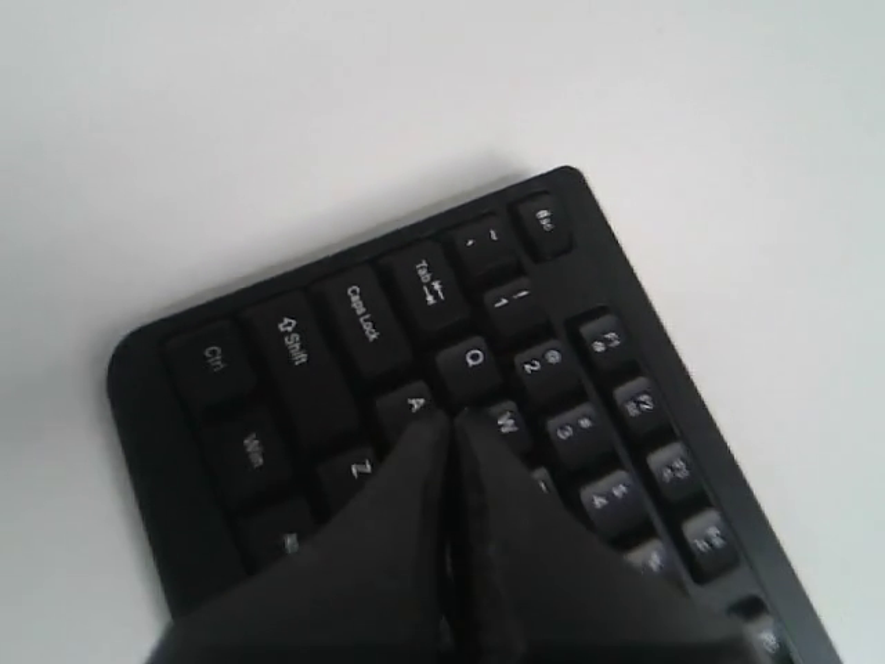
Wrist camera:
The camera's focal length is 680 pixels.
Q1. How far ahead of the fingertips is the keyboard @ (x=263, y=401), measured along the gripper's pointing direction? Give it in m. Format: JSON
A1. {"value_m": 0.049}

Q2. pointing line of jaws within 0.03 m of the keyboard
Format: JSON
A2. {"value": false}

